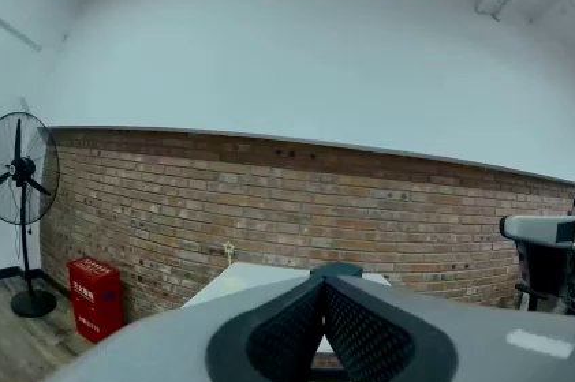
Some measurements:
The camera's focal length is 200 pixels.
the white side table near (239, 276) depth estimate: 33.8 inches
